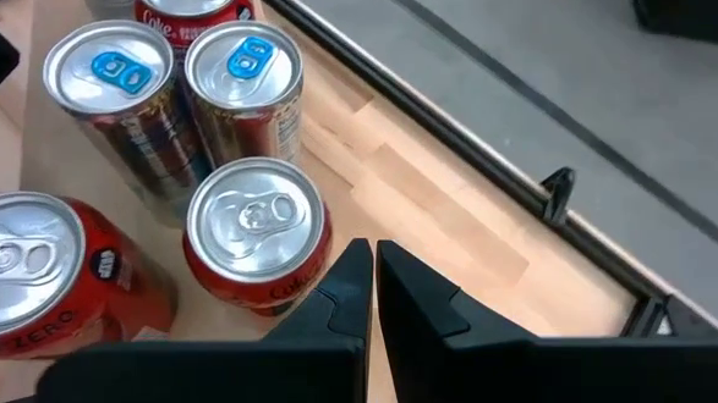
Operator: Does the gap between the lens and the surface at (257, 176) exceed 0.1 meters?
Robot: yes
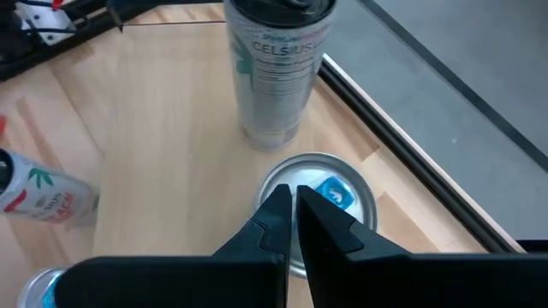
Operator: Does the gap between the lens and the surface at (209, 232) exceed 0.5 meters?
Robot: no
